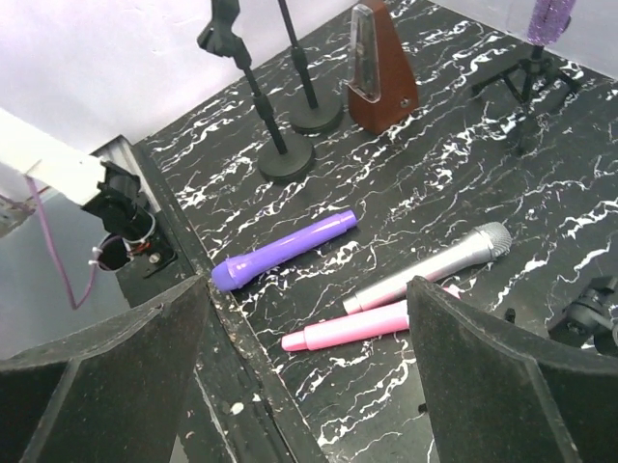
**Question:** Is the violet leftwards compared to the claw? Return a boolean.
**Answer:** true

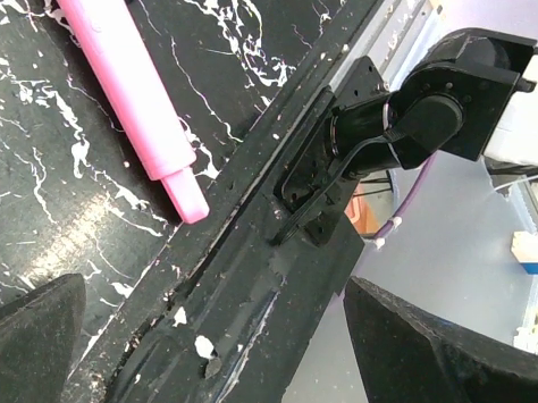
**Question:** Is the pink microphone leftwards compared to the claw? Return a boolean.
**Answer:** true

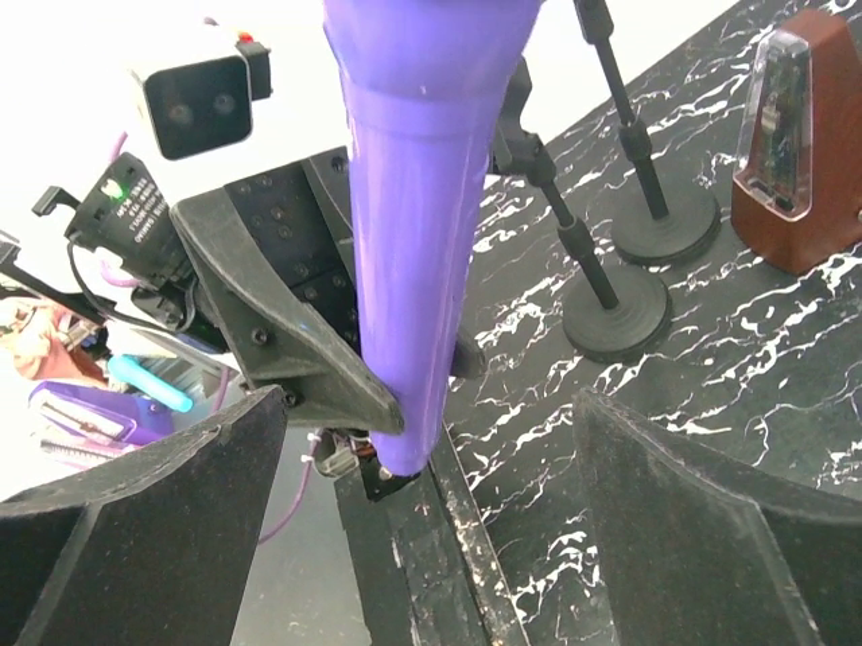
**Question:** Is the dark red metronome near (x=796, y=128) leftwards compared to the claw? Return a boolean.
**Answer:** false

